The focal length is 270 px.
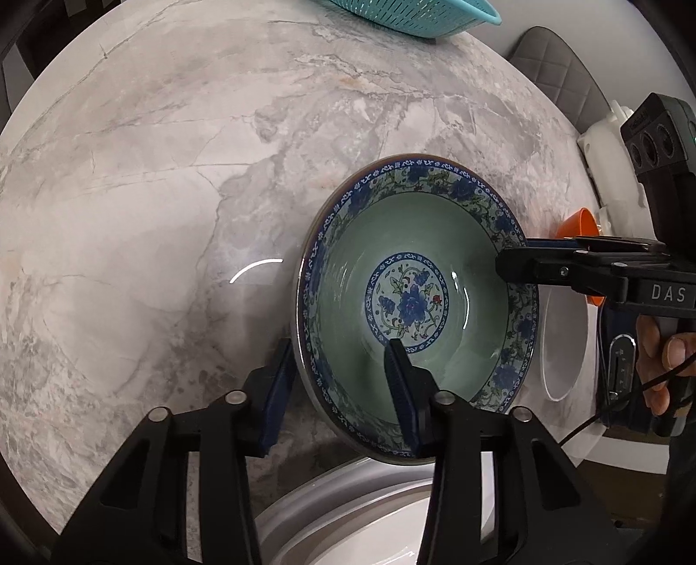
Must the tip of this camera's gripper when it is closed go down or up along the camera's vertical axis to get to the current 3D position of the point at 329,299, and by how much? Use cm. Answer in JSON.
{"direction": "up", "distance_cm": 2.5}

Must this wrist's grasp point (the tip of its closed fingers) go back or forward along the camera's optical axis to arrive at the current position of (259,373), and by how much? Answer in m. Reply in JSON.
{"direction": "back", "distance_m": 0.041}

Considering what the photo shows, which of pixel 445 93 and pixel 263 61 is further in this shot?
pixel 445 93

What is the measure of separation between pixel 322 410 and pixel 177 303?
91mm

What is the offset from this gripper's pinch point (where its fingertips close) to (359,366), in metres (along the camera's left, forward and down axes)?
(-0.011, 0.001, 0.010)

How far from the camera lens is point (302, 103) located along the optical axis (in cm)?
15.2

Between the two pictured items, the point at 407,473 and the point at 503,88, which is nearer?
the point at 407,473

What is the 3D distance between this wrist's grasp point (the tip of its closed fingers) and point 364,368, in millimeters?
18

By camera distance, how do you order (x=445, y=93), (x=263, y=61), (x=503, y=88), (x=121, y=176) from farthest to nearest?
(x=503, y=88)
(x=445, y=93)
(x=263, y=61)
(x=121, y=176)

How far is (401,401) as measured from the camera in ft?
0.275

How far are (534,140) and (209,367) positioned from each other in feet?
1.409

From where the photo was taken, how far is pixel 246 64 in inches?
5.59

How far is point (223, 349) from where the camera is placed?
125 mm

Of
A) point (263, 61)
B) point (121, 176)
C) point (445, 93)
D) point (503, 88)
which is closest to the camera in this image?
point (121, 176)

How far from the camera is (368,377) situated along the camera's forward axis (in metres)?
0.132

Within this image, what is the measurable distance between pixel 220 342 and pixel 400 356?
0.289ft

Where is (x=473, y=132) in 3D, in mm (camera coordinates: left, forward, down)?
(-128, 205, -140)

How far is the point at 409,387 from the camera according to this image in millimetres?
83

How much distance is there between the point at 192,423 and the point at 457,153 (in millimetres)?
245

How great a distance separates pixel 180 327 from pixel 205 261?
3.7cm

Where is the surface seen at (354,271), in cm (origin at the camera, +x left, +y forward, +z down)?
(-0.7, 13.4, -0.4)

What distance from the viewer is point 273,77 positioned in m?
0.148

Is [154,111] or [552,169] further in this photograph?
[552,169]

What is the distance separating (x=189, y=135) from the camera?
0.127m

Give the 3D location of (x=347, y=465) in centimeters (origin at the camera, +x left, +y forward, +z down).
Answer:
(-0.4, 11.2, 9.5)

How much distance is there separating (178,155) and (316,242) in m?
0.110

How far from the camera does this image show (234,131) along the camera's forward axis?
13.7cm
